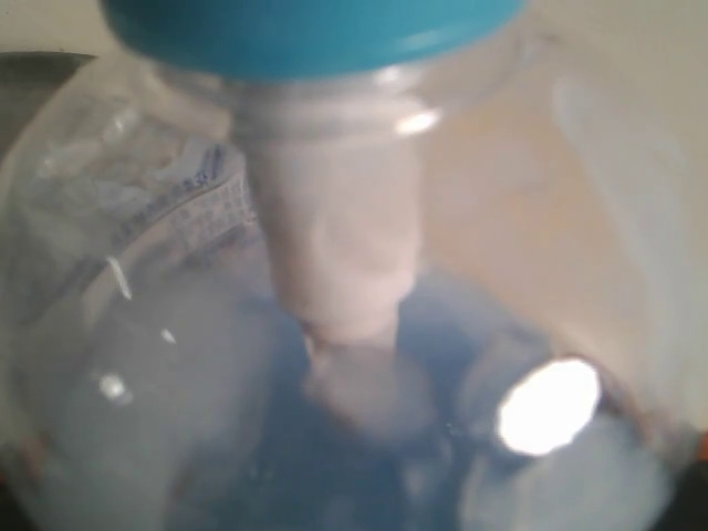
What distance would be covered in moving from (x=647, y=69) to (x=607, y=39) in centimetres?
3.2

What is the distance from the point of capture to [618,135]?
0.387 meters

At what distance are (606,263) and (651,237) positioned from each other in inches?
1.86

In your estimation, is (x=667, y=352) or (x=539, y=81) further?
(x=539, y=81)

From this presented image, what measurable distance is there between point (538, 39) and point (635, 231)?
14.8 centimetres

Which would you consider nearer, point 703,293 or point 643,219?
point 703,293

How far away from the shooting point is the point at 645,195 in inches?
14.57

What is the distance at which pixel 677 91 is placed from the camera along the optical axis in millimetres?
348

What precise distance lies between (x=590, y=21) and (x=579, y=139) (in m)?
0.076

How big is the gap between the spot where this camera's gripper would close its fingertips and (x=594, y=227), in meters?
0.268

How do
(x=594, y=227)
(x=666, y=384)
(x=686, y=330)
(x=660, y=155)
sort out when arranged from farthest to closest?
1. (x=660, y=155)
2. (x=594, y=227)
3. (x=686, y=330)
4. (x=666, y=384)

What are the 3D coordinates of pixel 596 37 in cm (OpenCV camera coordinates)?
(15.9, -13.5, 35.8)

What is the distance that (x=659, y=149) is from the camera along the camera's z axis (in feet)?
1.236

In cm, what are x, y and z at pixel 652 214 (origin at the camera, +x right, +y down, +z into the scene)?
(19.6, -2.0, 36.0)

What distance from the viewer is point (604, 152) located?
0.390 metres

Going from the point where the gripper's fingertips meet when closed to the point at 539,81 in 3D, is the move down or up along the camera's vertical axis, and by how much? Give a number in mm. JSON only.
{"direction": "up", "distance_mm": 148}

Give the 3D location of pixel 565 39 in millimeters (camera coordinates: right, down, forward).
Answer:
(144, -139, 371)

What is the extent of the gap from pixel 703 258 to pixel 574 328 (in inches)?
4.75

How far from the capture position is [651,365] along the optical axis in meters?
0.285

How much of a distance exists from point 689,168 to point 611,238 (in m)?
0.090

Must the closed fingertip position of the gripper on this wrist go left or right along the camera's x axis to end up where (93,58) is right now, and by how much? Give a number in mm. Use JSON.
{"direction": "left", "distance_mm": 161}

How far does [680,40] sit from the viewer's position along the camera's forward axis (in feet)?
1.085

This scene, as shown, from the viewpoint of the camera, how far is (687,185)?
0.379m

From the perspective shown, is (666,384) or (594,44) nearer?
(666,384)

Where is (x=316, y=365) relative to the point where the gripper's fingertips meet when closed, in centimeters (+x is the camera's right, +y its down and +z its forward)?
(-1.2, 0.3, 4.7)

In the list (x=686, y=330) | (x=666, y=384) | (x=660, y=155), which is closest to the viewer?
(x=666, y=384)

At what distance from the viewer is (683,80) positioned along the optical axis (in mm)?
343
